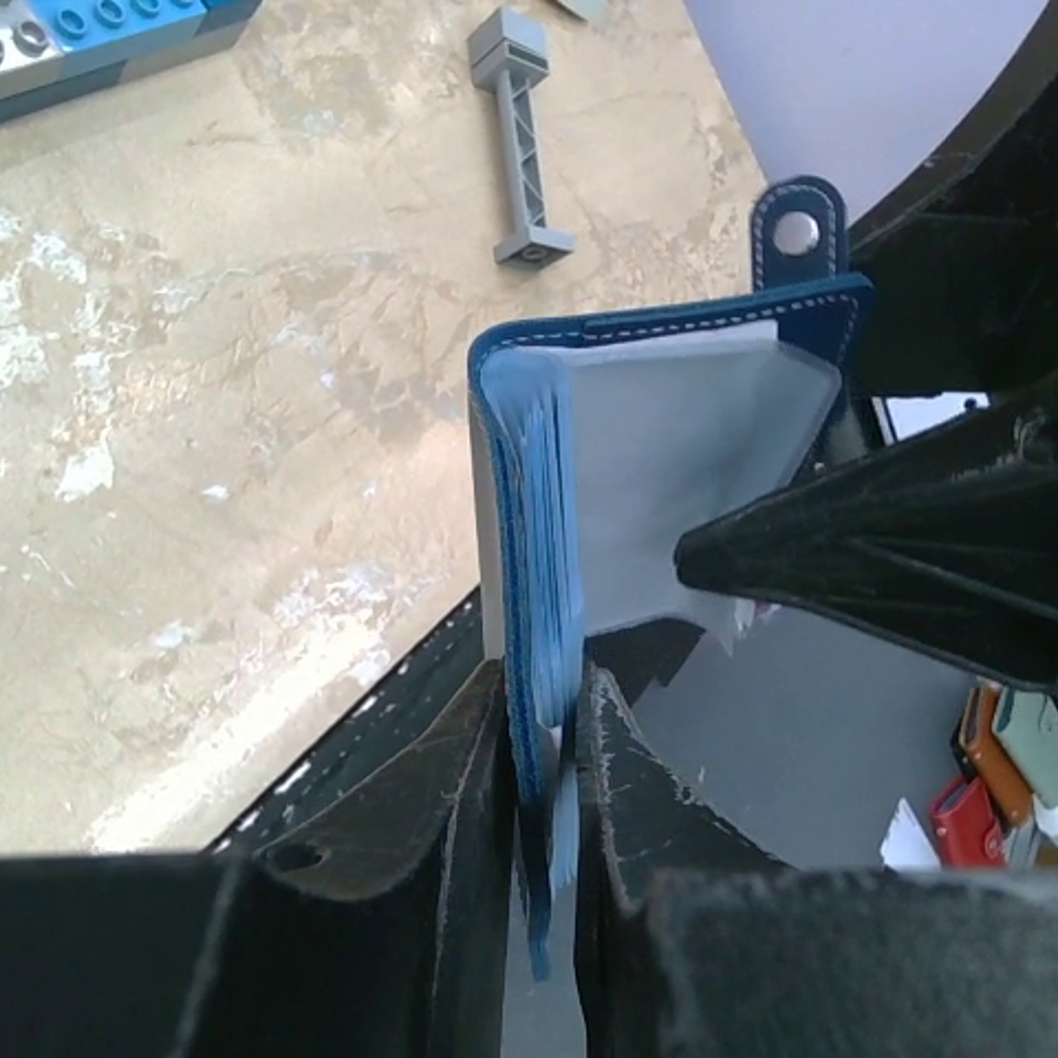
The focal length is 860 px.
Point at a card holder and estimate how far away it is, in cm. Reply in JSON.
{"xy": [1008, 787], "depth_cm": 73.9}
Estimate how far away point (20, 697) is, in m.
0.294
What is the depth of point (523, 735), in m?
0.114
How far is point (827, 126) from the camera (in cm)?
66.8
